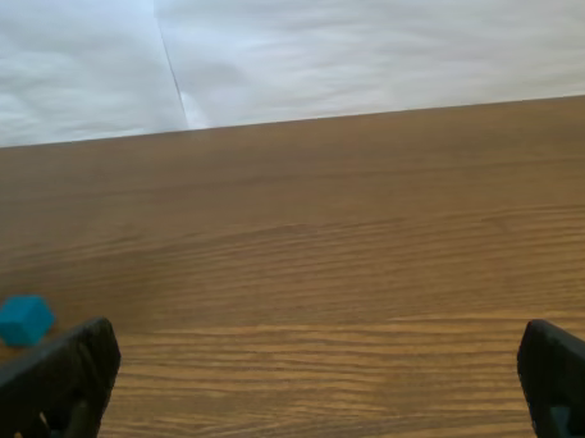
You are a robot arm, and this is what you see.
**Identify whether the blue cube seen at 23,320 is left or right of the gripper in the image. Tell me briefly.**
Left, that's it.

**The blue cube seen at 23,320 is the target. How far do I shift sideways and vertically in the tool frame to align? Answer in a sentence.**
Shift 22.3 cm to the left and 14.7 cm down.

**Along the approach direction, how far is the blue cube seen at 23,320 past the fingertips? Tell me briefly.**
15.9 cm or so.

